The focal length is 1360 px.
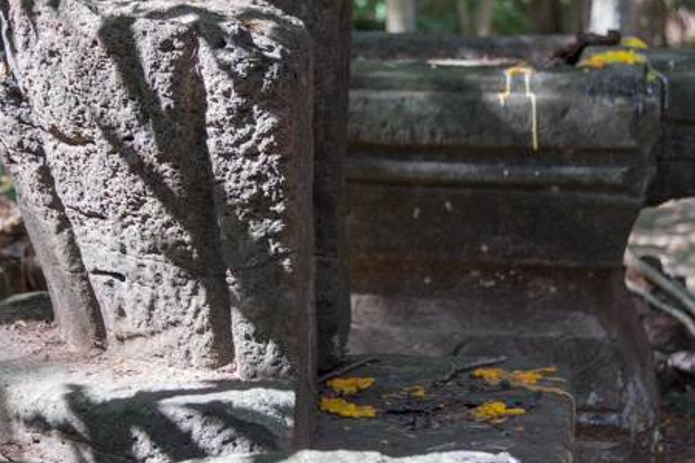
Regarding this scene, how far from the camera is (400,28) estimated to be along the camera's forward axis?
265 inches

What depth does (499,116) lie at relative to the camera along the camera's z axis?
3.35m

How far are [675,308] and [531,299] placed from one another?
1.66 metres

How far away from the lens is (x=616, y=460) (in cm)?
348

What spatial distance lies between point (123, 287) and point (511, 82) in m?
1.29

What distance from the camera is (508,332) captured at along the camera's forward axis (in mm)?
3572

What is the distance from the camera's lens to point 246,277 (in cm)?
236

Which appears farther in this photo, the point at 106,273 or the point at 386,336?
the point at 386,336

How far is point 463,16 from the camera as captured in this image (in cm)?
1268

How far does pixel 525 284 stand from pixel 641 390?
1.36 feet

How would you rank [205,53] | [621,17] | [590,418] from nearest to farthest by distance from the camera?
[205,53] < [590,418] < [621,17]

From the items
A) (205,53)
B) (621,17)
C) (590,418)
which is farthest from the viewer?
(621,17)

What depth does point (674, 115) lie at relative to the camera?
11.6 feet

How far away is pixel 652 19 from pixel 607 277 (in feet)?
38.4

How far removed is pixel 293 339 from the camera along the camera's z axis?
94.1 inches

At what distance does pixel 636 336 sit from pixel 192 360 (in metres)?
1.69

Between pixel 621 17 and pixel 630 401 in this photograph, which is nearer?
pixel 630 401

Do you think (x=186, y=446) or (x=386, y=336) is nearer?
(x=186, y=446)

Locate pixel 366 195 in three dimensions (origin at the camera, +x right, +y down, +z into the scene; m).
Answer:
(0.05, -0.09, 3.54)

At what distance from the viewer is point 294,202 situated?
2.31m

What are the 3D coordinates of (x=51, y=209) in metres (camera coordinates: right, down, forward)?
(-0.55, -0.04, 2.54)

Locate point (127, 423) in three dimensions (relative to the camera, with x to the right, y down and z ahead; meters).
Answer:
(-0.36, 0.32, 2.27)

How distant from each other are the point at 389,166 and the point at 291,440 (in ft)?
4.31
